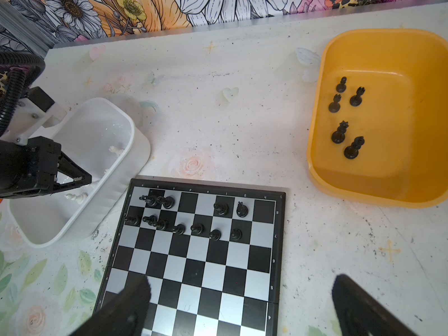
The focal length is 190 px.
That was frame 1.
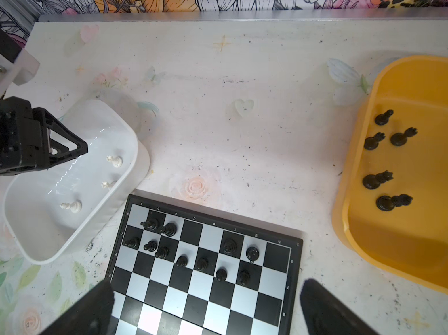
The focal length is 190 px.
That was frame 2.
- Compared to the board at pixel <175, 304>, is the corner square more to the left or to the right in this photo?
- Right.
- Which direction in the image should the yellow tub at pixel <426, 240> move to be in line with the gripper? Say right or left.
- Left.
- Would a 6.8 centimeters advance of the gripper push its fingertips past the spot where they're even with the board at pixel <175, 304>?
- No.
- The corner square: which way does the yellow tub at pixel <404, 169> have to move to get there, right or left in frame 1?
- Left.
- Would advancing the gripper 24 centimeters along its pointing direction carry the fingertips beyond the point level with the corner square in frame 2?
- Yes.
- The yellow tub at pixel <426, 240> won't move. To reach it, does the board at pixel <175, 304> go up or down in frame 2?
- Up.
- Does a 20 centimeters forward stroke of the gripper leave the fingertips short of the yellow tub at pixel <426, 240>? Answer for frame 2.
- No.
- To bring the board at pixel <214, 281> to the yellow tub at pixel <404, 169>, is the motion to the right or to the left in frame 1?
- Right.
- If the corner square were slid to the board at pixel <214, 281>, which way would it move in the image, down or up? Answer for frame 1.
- Down.
